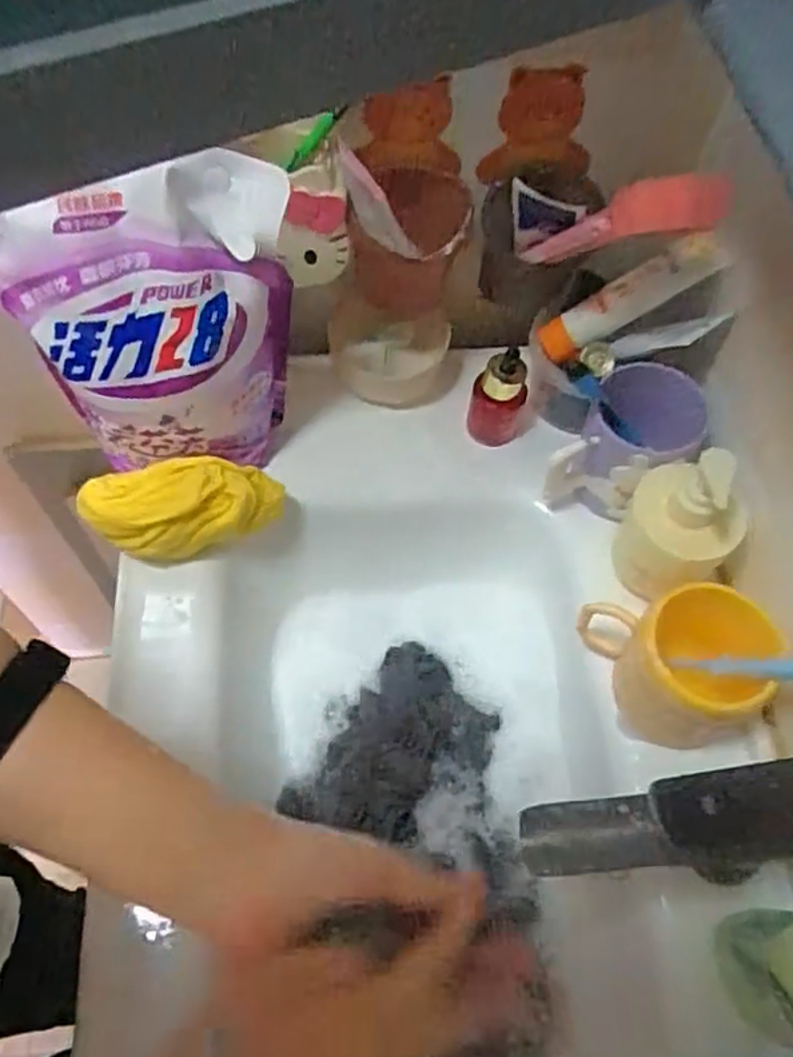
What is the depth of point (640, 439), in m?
0.568
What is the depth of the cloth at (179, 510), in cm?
59.1
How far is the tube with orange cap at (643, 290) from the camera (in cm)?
62.5
